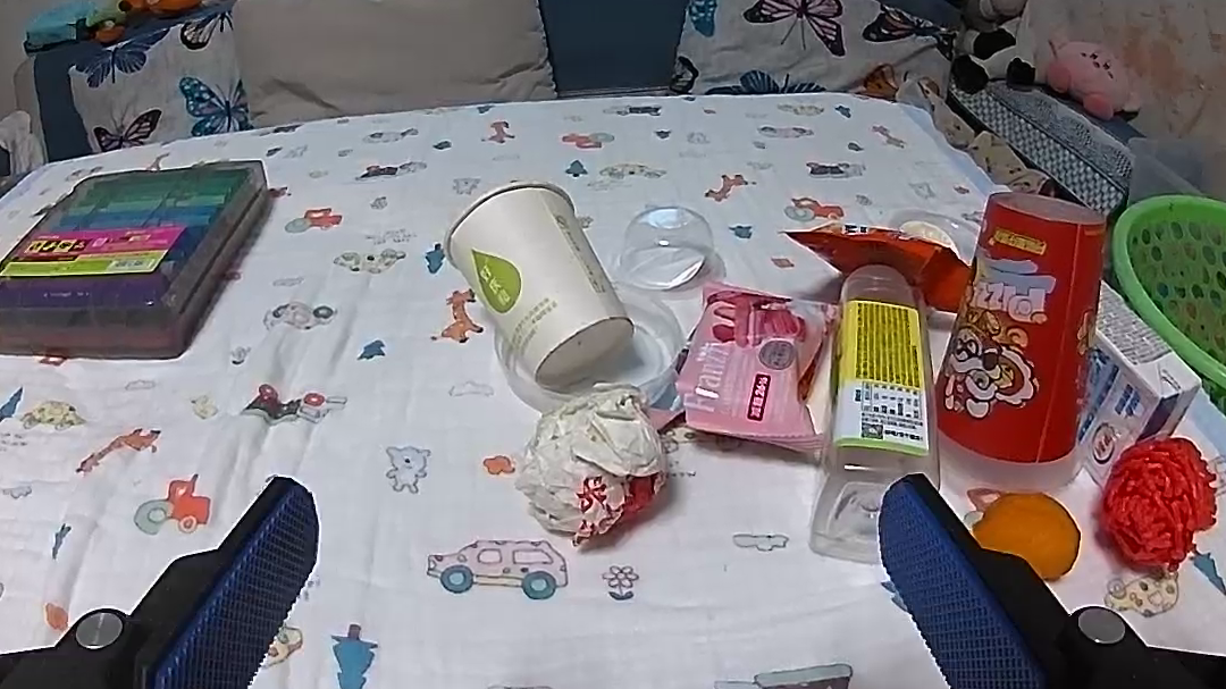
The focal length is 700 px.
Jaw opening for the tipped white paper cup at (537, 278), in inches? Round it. 2 in wide.
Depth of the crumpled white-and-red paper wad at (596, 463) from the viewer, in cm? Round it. 24 cm or so.
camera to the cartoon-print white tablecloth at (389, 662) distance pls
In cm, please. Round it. Somewhere near 22 cm.
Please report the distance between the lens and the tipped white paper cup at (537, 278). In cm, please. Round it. That's 32 cm.
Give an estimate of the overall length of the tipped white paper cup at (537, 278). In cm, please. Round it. 10 cm.
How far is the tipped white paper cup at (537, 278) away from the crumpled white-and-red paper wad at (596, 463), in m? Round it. About 0.10 m, straight-line.
